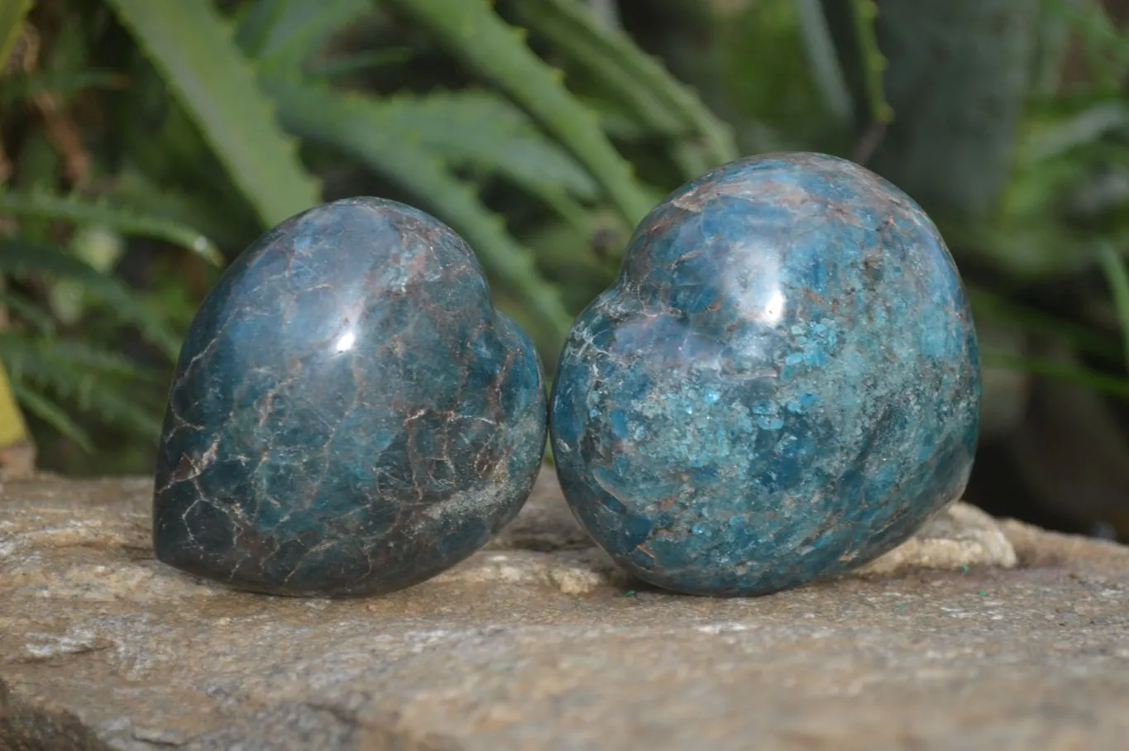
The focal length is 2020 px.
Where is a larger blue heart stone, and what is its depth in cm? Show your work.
Position in the image: (770, 380)
Opposite edges: (624, 567), (909, 198)
Span in pixels = √((909 − 624)² + (567 − 198)²) = 466 px
Actual span ≈ 7.0 cm
Depth = focal length × actual span ÷ span in pixels = 2020 × 7.0 ÷ 466 = 30.3 cm
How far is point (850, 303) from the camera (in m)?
0.300
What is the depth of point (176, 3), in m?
0.372
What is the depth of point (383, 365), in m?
0.301
